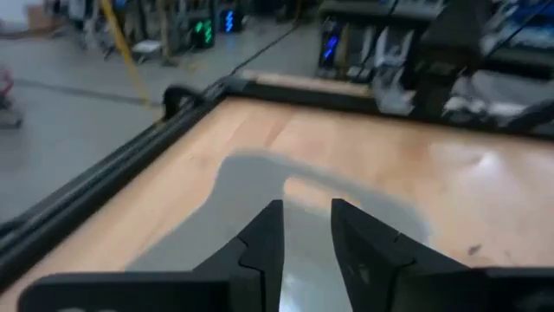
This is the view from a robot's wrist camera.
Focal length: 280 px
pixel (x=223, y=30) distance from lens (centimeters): 556.2
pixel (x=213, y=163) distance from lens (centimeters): 33.5
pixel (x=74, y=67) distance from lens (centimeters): 357.4
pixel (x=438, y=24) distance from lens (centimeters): 41.3
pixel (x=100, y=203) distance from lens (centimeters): 25.6
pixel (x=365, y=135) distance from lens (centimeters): 42.8
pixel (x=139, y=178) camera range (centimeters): 29.9
